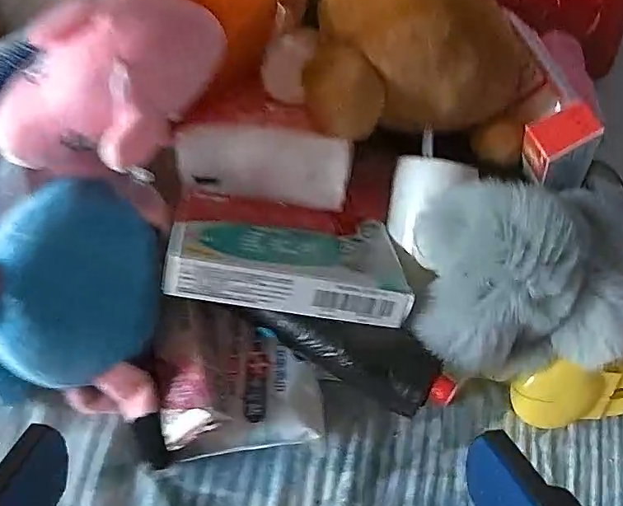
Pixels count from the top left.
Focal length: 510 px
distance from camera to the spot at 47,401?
about 235 mm
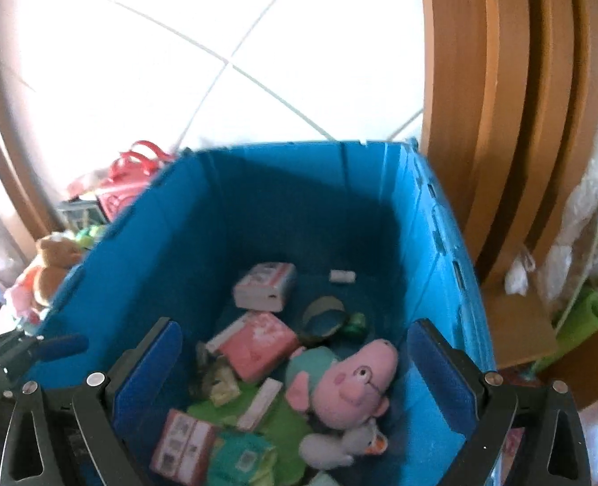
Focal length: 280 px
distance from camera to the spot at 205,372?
about 397 mm
